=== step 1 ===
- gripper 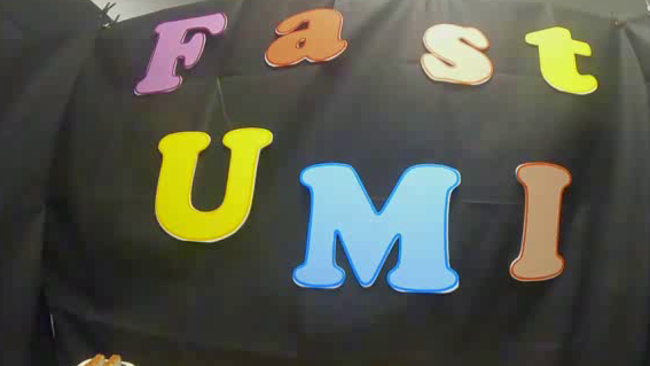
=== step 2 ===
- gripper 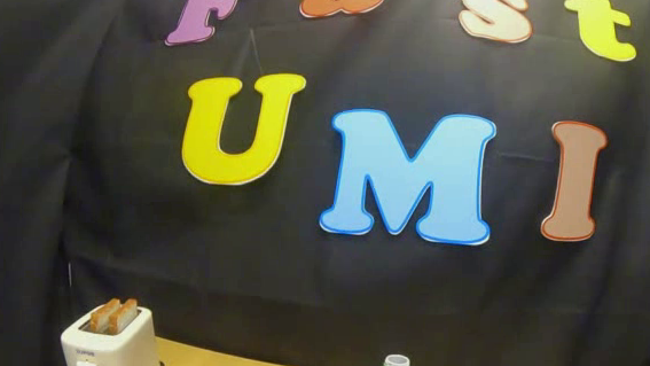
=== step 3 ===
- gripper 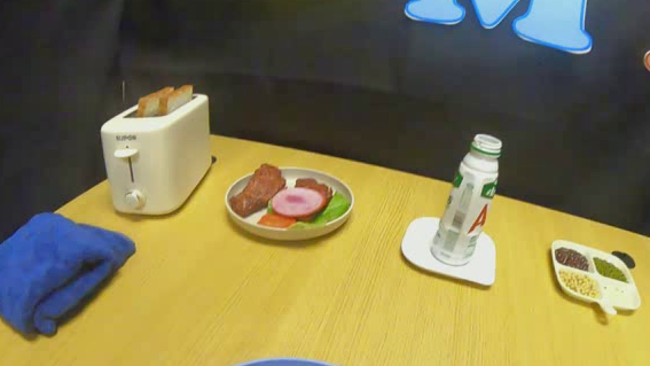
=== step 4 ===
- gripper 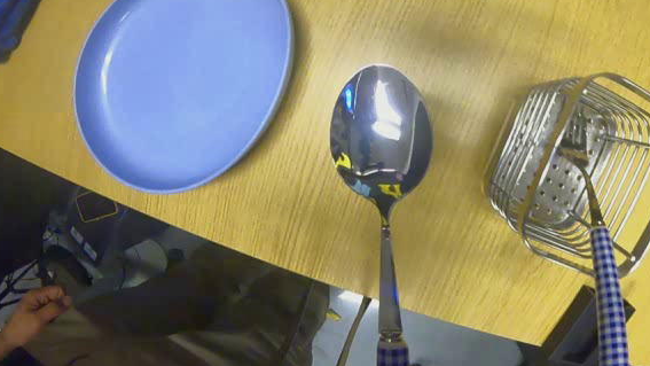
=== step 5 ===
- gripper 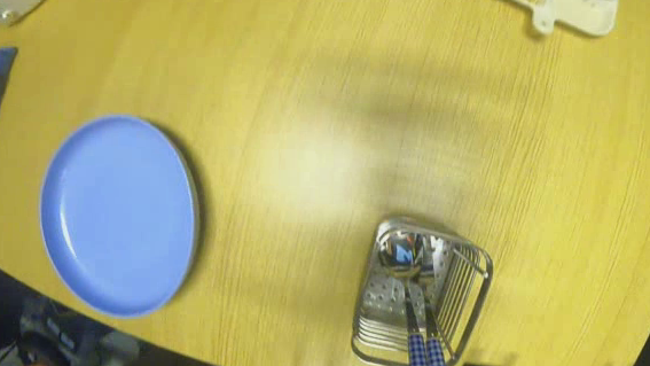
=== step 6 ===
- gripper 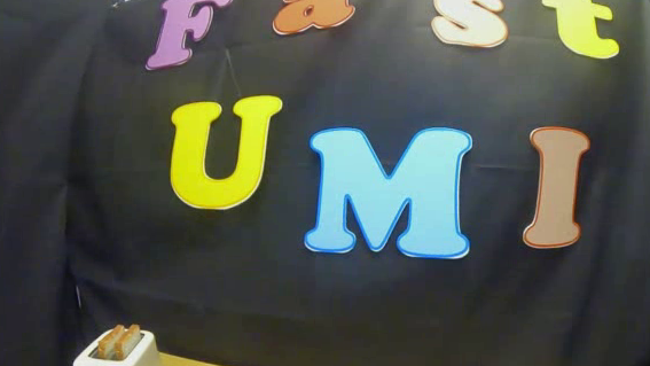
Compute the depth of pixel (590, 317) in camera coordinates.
I'd estimate 647 millimetres.
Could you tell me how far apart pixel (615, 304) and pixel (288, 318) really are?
About 766 millimetres apart.
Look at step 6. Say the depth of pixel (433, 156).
Roughly 757 millimetres.
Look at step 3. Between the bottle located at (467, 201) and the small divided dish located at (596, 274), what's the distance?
They're about 277 millimetres apart.
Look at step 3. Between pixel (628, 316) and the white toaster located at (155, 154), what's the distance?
My estimate is 746 millimetres.
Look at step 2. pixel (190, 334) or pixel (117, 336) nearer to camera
Pixel (117, 336), by the look of it.
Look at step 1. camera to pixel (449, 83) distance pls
That's 826 millimetres.
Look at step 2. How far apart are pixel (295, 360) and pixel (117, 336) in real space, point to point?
Close to 426 millimetres.
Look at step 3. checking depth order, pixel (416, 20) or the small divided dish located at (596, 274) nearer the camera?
The small divided dish located at (596, 274) sits closer.
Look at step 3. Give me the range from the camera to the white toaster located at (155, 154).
The white toaster located at (155, 154) sits about 514 millimetres away.
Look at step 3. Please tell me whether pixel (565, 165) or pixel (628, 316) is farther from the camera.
Pixel (565, 165), it's more distant.
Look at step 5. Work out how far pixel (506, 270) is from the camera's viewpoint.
It's 304 millimetres away.
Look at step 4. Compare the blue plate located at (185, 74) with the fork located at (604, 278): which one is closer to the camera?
The fork is closer.
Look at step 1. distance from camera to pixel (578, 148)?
Around 749 millimetres.
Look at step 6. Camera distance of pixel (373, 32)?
818 millimetres.
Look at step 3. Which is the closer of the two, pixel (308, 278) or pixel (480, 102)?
I'd say pixel (308, 278).
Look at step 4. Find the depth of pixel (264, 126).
I'd say 247 millimetres.
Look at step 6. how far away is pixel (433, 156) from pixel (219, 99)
roughly 533 millimetres
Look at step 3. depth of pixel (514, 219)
Around 641 millimetres.
